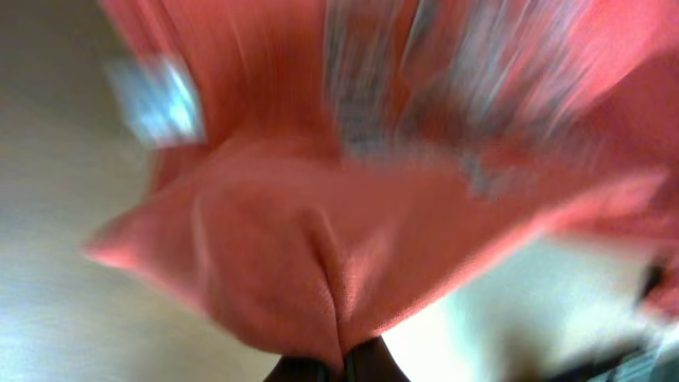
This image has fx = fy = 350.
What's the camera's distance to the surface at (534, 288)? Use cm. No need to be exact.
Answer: 38
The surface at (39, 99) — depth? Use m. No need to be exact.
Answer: 0.17
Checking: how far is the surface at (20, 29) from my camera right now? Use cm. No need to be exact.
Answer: 16
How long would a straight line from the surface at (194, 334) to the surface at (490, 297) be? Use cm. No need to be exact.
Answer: 28
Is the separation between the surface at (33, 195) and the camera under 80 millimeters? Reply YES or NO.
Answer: NO
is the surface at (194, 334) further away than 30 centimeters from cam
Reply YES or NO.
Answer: NO
